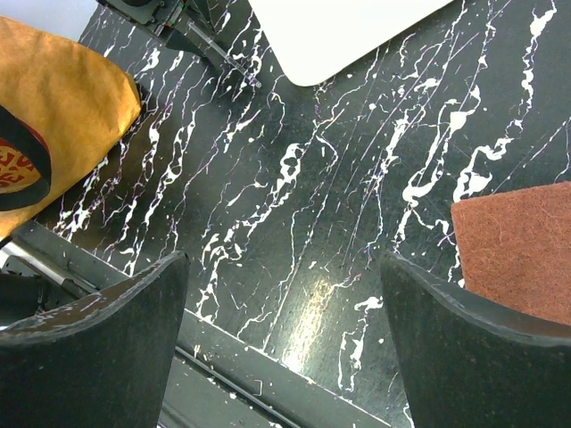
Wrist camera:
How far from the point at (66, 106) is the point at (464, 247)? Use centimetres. Roughly 46.3 centimetres.
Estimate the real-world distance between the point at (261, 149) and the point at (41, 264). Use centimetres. Estimated: 35.6 centimetres.
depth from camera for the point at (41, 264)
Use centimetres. The camera is 47.9 centimetres from the point at (41, 264).
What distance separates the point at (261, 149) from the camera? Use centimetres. Depth: 38.4 centimetres.
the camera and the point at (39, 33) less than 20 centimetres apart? no
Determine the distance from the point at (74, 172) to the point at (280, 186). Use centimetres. Around 30.9 centimetres.
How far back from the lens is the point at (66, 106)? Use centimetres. Approximately 42.2 centimetres.
